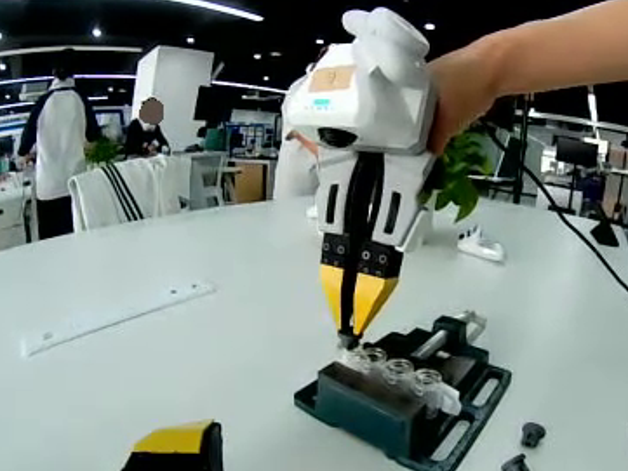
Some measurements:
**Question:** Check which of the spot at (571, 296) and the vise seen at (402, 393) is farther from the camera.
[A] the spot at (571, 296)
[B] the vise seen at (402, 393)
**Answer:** A

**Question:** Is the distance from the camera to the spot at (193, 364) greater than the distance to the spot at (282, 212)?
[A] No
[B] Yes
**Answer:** A

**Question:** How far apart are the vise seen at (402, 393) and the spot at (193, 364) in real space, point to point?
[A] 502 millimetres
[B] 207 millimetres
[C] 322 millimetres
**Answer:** B

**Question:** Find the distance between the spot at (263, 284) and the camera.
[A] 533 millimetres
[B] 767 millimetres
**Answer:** A

